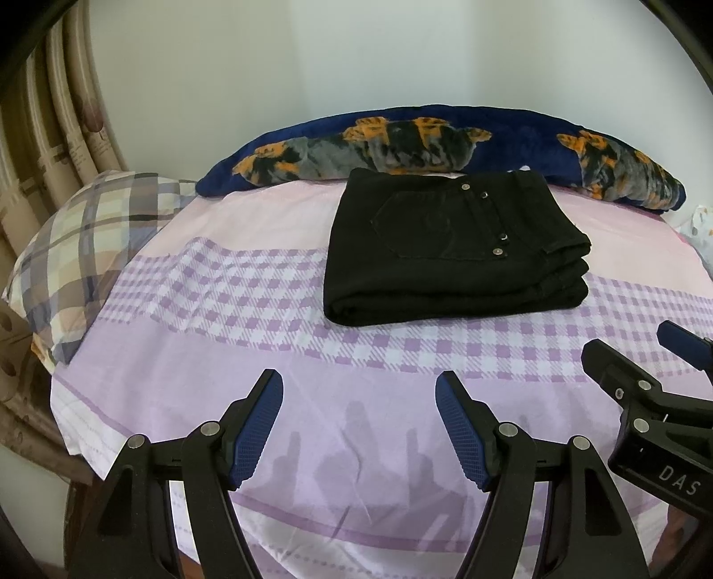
[request] In the actual world, the rolled navy blanket located at (446, 134) is how far from the folded black pants located at (450, 263), in centimeters? Don't use digits.
[reply] Twenty-seven centimetres.
[request] Between the rolled navy blanket located at (446, 134) and the spot at (380, 409), which is nearer the lens?
[reply] The spot at (380, 409).
[request] please estimate depth for the folded black pants located at (450, 263)
In centimeters, please. Don't use digits.
[reply] Twenty-three centimetres.
[request] I'm trying to figure out if the spot at (258, 468) or the spot at (180, 365) is closer to the camera. Which?
[reply] The spot at (258, 468).
[request] What's the camera's distance to the spot at (466, 316), in centimeters? Don't use digits.
[reply] Twenty-two centimetres.
